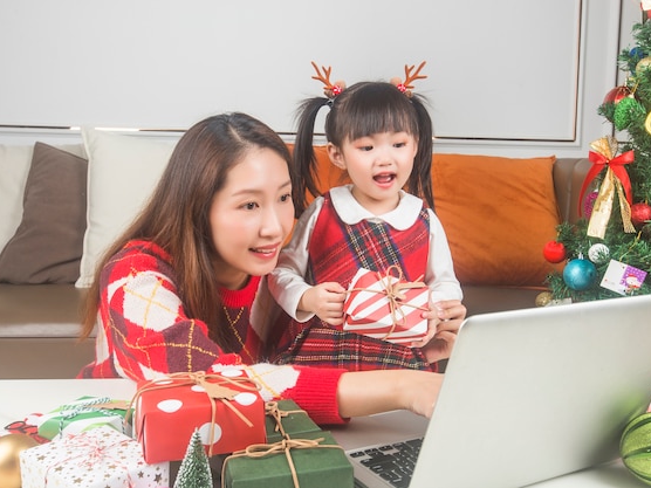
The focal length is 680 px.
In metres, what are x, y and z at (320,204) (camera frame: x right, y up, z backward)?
(-0.01, 0.10, -1.66)

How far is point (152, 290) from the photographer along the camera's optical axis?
3.51 ft

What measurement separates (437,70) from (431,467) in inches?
112

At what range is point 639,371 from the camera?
2.37 feet

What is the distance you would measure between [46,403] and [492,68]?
9.19ft

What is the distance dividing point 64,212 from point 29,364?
66 cm

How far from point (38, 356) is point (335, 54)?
185cm

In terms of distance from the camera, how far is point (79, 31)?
2.92 m

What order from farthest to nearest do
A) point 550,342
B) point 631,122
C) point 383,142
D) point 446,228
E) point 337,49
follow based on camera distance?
point 337,49 > point 446,228 > point 631,122 > point 383,142 > point 550,342

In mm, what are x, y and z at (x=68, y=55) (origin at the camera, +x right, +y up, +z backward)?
(-1102, 808, -2928)

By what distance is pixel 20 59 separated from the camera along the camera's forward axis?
291 cm

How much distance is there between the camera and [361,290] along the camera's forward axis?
123 centimetres

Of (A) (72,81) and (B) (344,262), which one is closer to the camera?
(B) (344,262)

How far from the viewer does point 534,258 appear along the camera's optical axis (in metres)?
2.61

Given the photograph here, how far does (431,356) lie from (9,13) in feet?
7.94

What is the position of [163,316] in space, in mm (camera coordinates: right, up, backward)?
(-247, -111, -1038)

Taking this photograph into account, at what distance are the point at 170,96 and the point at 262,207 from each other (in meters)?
2.02

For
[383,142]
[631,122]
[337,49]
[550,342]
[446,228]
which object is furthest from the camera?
[337,49]

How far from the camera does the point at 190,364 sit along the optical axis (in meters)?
0.97

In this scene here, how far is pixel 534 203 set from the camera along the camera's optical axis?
8.98 ft

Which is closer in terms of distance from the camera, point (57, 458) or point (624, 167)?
point (57, 458)

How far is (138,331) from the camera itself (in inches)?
40.5

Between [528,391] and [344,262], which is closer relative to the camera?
[528,391]
